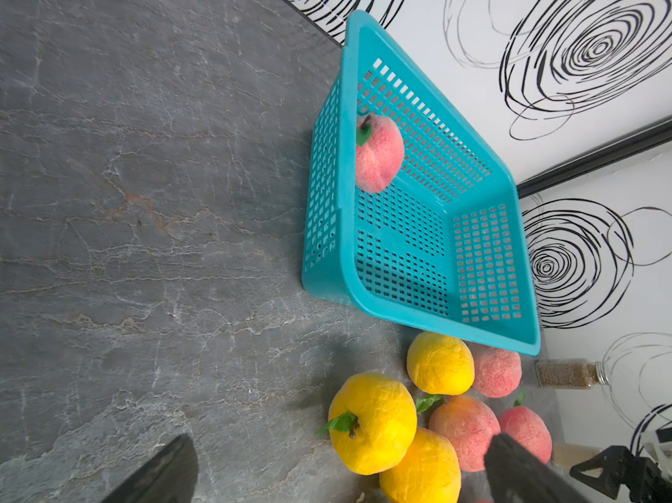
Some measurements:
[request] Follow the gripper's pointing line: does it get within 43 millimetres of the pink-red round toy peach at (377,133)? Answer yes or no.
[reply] no
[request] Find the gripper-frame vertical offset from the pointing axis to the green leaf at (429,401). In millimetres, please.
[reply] 198 millimetres down
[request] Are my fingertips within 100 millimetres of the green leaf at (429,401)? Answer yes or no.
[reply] no
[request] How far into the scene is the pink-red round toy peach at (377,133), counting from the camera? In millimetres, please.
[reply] 314 millimetres
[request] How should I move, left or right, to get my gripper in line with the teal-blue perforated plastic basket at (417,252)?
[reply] right
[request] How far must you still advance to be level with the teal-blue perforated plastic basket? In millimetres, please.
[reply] 342 millimetres
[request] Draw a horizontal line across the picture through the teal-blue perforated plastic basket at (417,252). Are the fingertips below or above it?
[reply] below
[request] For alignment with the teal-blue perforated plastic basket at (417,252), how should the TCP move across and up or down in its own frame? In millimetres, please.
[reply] 111 millimetres to the right; 83 millimetres down
